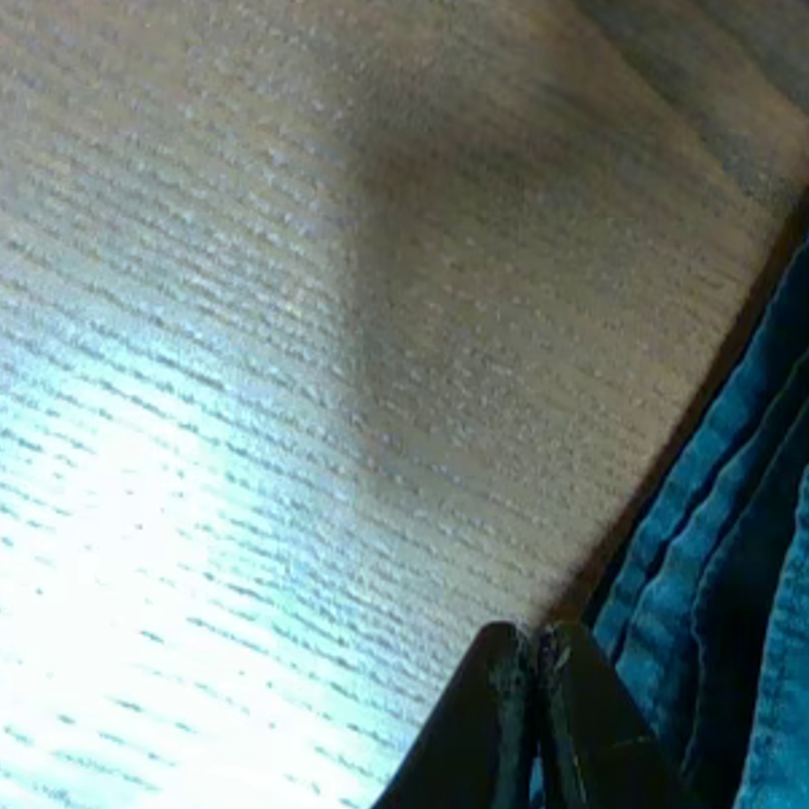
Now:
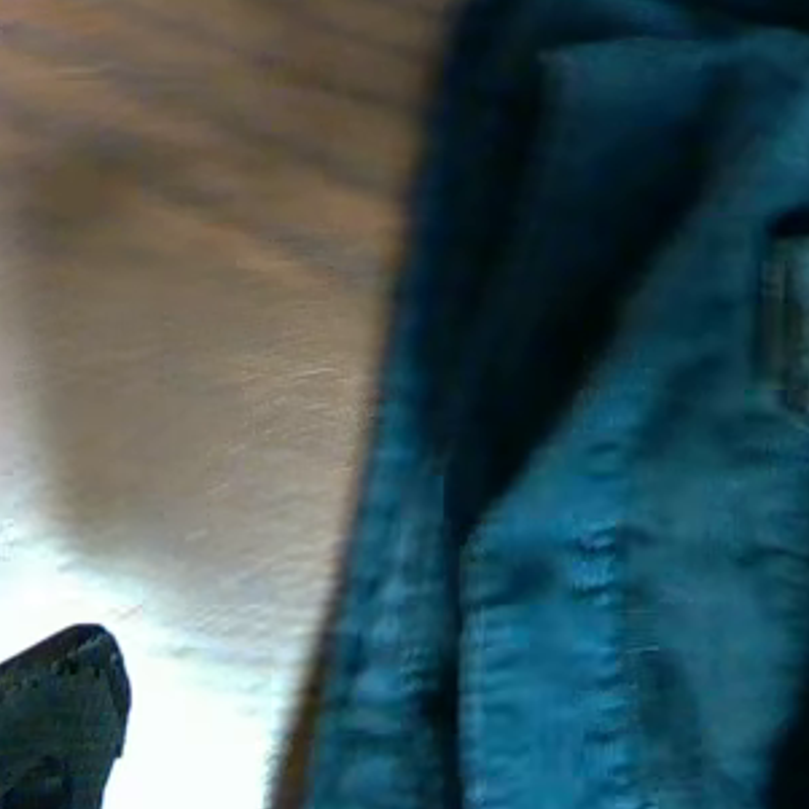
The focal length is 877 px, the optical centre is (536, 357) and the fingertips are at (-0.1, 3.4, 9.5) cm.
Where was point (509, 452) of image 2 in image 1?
out of view
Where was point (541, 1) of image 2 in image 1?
out of view
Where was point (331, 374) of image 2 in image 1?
[715, 277]
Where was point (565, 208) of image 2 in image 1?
out of view
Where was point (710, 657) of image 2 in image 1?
out of view
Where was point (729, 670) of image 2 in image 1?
out of view
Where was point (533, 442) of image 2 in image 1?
out of view
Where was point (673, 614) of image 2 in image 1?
out of view
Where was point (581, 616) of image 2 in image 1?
out of view
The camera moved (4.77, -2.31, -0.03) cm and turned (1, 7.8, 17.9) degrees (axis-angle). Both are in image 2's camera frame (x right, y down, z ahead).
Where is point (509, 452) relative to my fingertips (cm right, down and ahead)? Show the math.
Same point in image 1: out of view, so can't triangulate
Depth: about 17.7 cm
Right of the camera = (x - centre x) * depth / focal length = (509 - 536) * 17.7 / 877 = -0.5 cm
Down from the camera = (y - centre y) * depth / focal length = (452 - 357) * 17.7 / 877 = 1.9 cm
From the fingertips = (right, down, depth) - fingertips = (-0.5, 1.9, 17.7) - (-0.1, 3.4, 9.5) = (-0.4, -1.5, 8.2) cm
Between the fingers? no
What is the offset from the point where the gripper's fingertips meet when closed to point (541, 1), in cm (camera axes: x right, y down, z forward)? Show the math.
Same point in image 1: out of view, so can't triangulate
Depth: about 17.8 cm
Right of the camera = (x - centre x) * depth / focal length = (541 - 536) * 17.8 / 877 = 0.1 cm
Down from the camera = (y - centre y) * depth / focal length = (1 - 357) * 17.8 / 877 = -7.2 cm
From the fingertips = (right, down, depth) - fingertips = (0.1, -7.2, 17.8) - (-0.1, 3.4, 9.5) = (0.2, -10.6, 8.3) cm
Between the fingers? no
